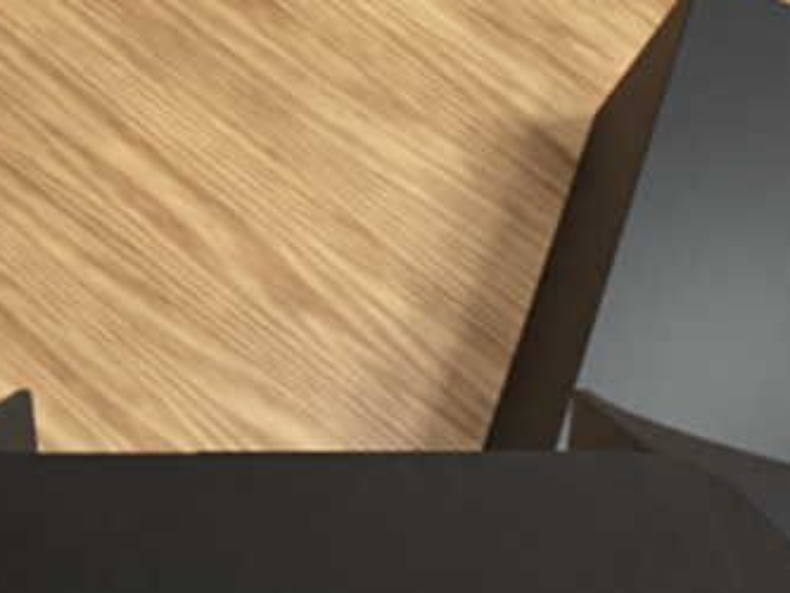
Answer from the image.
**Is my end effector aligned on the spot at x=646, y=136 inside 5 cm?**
Nope

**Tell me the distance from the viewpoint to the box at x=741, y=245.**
~21.5 cm

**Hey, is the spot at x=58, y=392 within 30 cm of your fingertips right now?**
Yep

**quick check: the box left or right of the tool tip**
Right

